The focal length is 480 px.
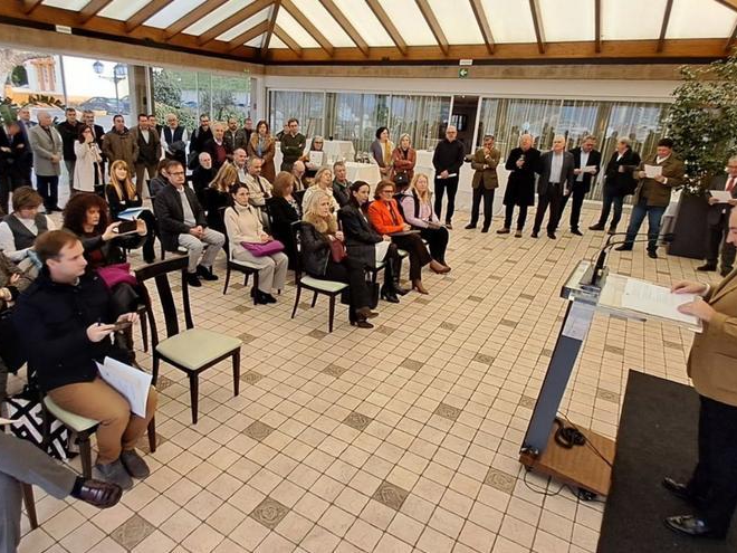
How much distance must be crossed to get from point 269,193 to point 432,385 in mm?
3459

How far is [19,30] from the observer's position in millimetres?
7205

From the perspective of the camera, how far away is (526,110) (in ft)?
35.7

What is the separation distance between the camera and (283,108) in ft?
44.8

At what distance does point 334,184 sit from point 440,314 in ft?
6.26

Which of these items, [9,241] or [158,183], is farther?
[158,183]

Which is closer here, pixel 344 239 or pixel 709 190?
pixel 344 239

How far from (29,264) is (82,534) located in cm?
178

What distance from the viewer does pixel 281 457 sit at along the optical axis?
263cm

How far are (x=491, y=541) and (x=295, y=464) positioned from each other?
103 centimetres

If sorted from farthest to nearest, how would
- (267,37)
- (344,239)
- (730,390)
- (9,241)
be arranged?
(267,37), (344,239), (9,241), (730,390)

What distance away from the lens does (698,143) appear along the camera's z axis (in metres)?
6.81

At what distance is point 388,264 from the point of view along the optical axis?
16.2ft

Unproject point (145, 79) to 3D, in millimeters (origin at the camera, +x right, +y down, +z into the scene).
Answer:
(-4921, -4337, 10236)

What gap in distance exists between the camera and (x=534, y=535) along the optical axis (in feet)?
7.65

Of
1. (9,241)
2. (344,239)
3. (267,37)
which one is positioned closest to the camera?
(9,241)

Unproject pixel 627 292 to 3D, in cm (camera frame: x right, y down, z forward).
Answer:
(120, 7, 239)

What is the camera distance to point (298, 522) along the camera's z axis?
2.23 m

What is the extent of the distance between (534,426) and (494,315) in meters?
2.37

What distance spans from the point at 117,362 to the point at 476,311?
363 centimetres

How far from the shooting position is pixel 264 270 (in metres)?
4.53

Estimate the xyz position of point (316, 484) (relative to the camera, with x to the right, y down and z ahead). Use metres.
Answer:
(-0.27, 1.07, 2.47)

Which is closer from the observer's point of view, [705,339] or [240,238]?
[705,339]
